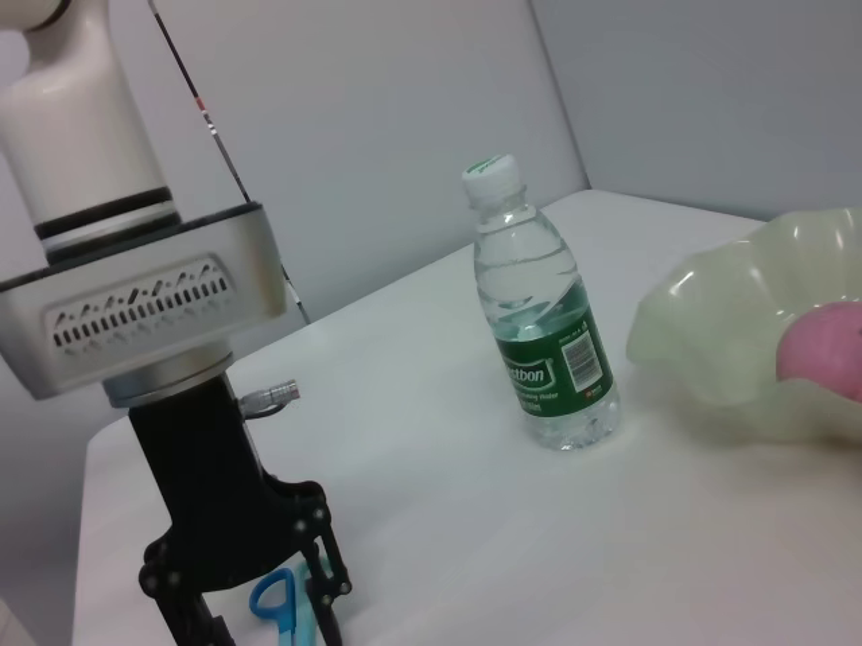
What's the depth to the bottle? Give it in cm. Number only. 45
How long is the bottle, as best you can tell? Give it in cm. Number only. 18
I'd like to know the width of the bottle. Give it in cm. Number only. 6
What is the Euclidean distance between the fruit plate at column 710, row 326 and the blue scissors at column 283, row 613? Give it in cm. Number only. 31
